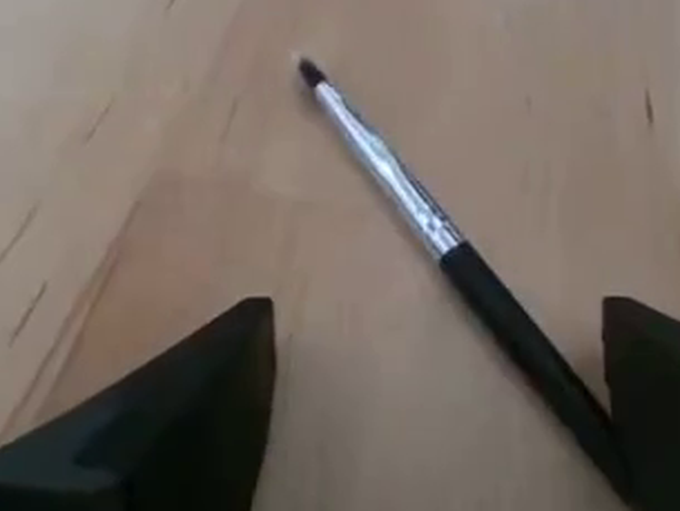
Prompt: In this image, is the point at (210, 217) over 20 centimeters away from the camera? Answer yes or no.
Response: No

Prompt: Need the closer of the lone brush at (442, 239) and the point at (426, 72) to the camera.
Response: The lone brush at (442, 239) is in front.

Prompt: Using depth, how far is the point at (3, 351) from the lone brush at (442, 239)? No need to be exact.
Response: Close to 7 centimeters.

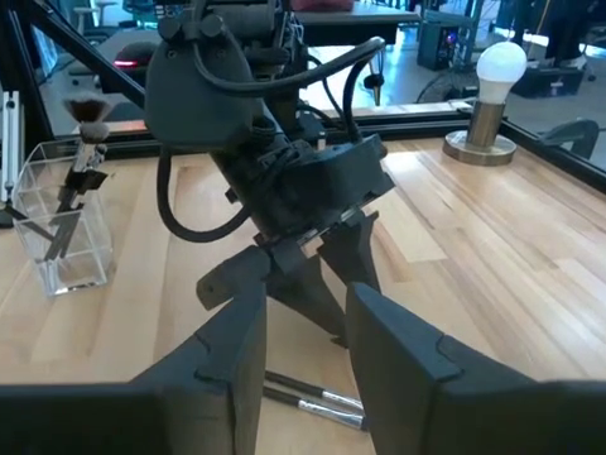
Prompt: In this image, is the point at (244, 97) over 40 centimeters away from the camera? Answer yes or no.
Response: No

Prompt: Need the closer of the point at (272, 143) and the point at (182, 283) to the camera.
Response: The point at (272, 143) is in front.

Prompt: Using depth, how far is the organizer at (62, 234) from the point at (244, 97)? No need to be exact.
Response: Close to 23 centimeters.

